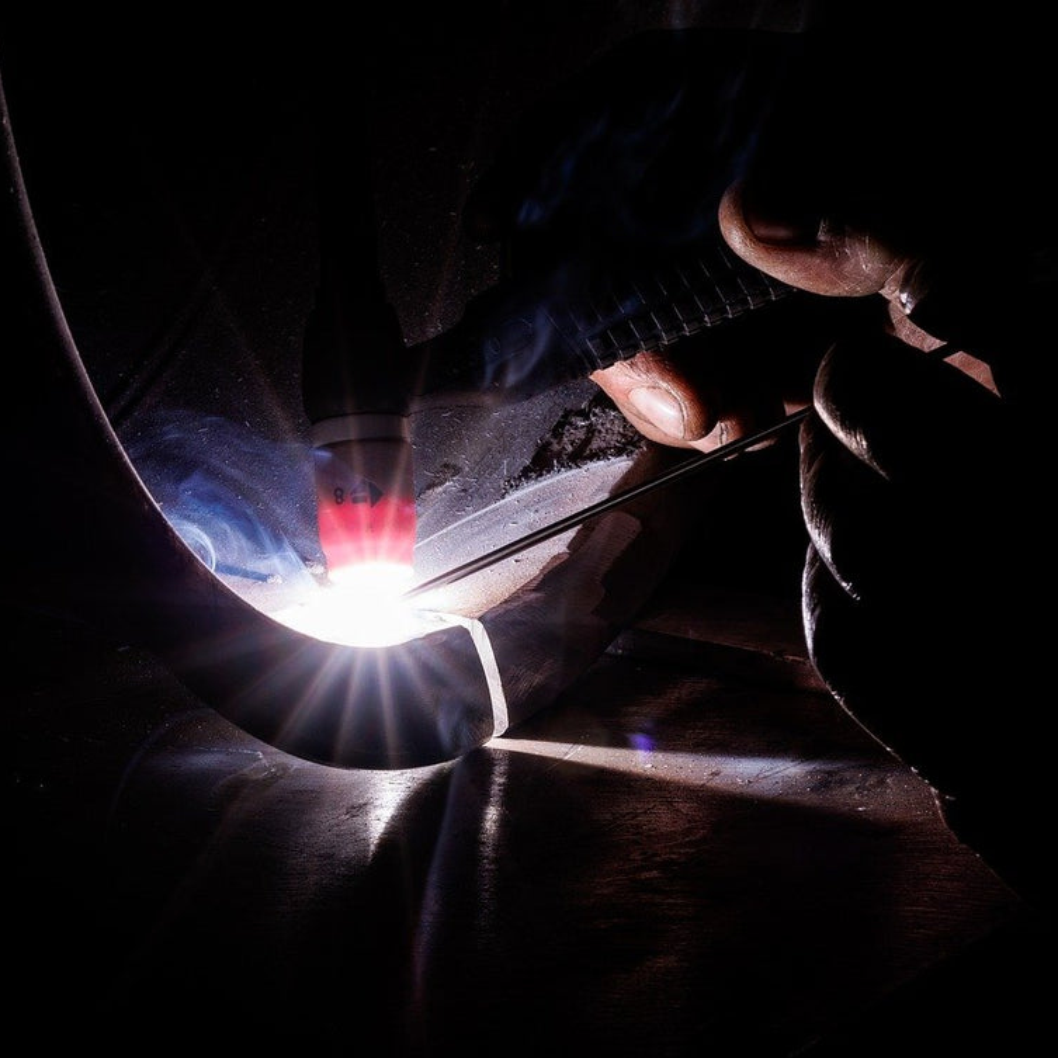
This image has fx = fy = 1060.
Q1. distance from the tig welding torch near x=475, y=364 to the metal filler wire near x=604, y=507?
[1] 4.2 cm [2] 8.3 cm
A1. 1

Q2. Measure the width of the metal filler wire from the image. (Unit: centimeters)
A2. 0.3 cm

